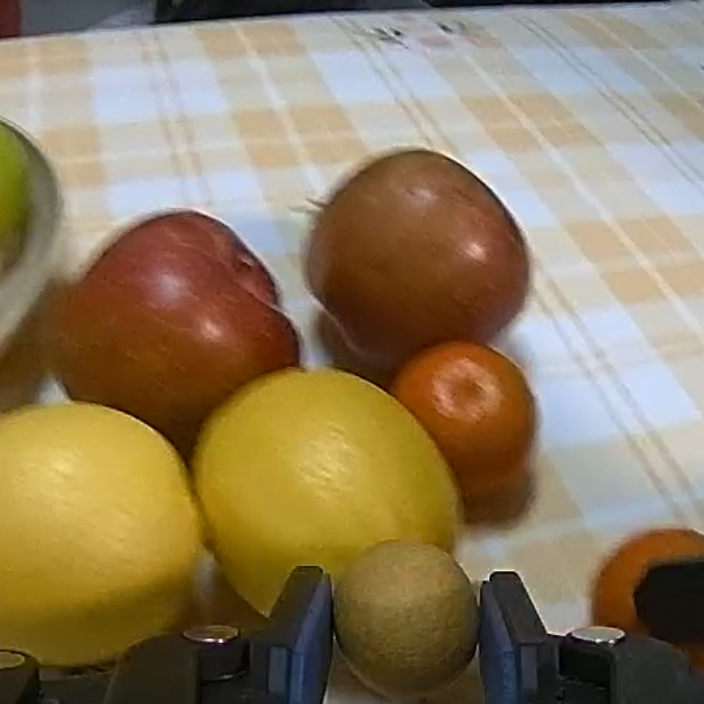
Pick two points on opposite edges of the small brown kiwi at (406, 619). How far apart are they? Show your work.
Actual span: about 2.5 cm
Edge pixels: (406, 541), (406, 703)
Span in the image = 703 - 541 = 162 px
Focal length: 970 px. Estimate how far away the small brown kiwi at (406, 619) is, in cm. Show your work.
Distance = focal length * actual span / span in the image = 970 * 2.5 / 162 = 15.0 cm
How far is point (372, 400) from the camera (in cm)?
21.2
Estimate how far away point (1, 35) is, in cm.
100.7
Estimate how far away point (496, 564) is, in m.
0.244
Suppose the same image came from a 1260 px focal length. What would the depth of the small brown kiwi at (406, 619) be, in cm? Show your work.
Distance = focal length * actual span / span in the image = 1260 * 2.5 / 162 = 19.4 cm
